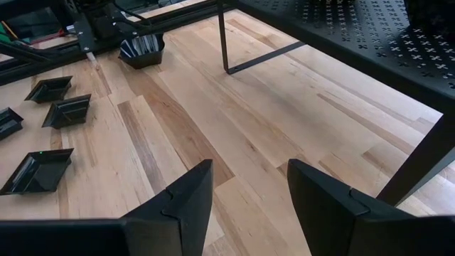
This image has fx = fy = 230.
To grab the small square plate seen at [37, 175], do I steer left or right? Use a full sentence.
In this image, the small square plate seen at [37, 175] sits on the gripper's left.

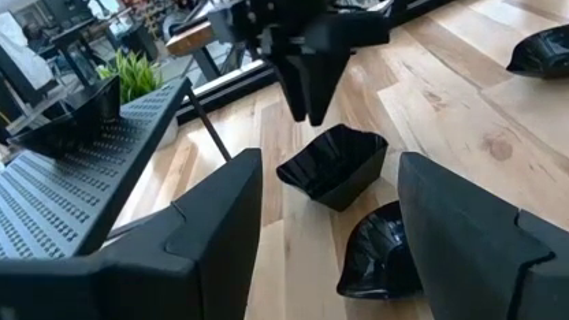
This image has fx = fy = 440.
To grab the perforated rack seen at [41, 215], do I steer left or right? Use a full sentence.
In this image, the perforated rack seen at [41, 215] sits on the gripper's left.

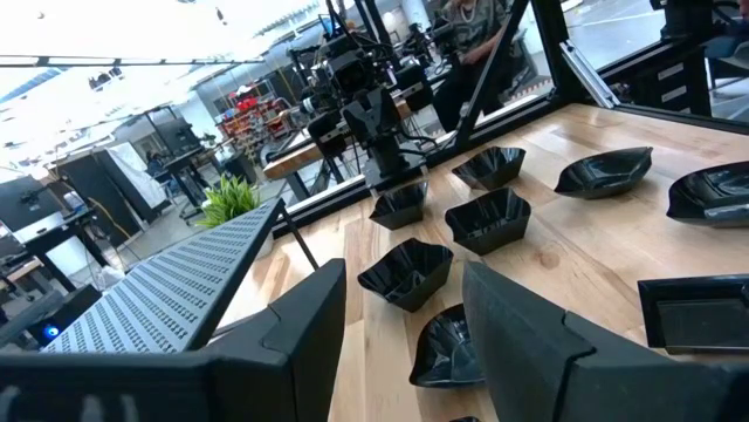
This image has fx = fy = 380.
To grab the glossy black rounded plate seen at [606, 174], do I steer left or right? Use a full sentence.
In this image, the glossy black rounded plate seen at [606, 174] sits on the gripper's right.

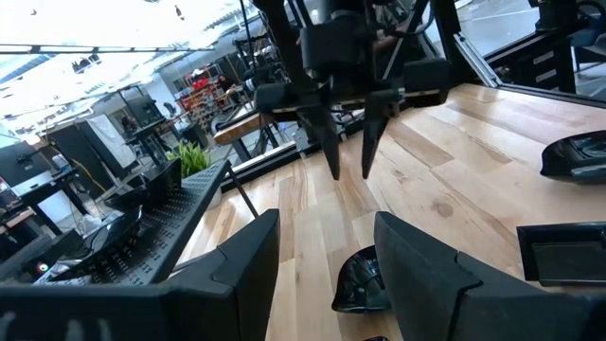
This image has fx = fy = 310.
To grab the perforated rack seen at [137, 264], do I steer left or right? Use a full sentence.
In this image, the perforated rack seen at [137, 264] sits on the gripper's left.

